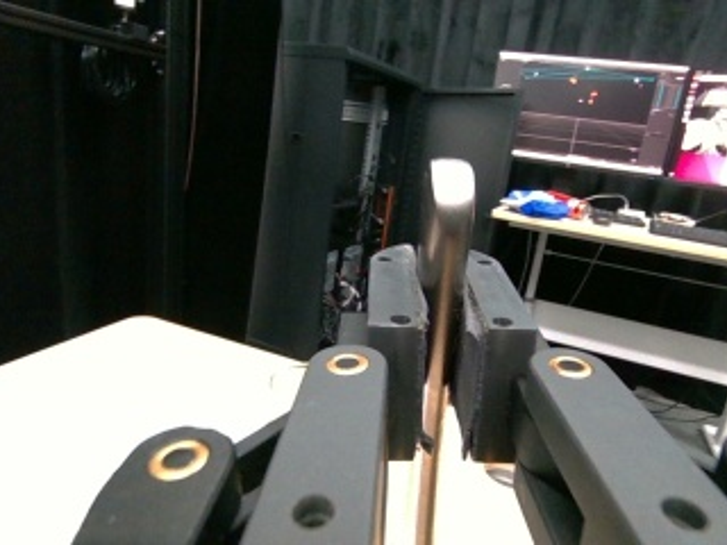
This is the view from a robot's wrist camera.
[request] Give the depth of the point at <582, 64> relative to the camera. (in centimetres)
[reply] About 158.6 cm
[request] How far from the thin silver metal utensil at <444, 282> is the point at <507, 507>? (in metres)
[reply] About 0.403 m
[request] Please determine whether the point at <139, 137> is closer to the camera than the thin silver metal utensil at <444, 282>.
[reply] No
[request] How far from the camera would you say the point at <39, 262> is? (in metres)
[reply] About 1.389 m
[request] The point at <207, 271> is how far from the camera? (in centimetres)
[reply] About 158.3 cm
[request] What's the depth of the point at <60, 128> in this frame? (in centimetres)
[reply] About 135.9 cm
